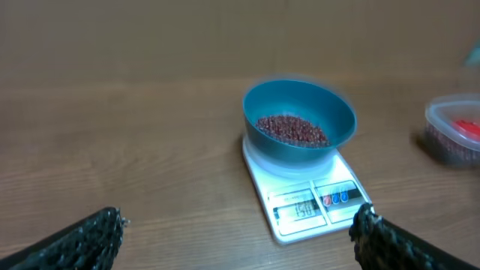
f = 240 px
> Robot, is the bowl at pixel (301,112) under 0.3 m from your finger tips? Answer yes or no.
No.
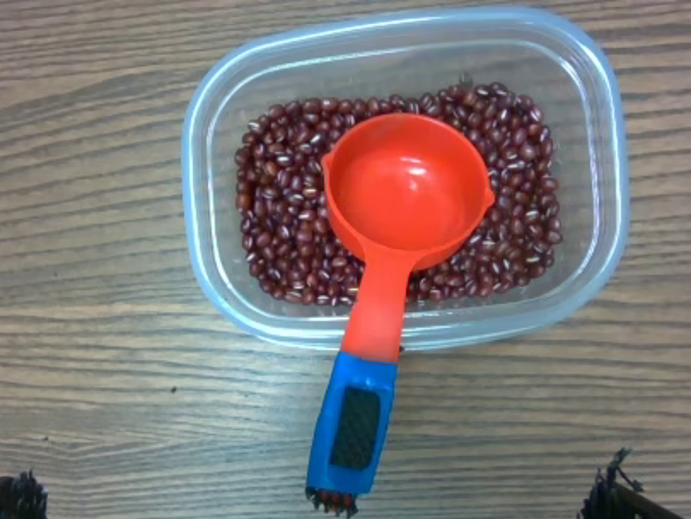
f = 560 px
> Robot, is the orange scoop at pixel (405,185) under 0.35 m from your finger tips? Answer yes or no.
Yes.
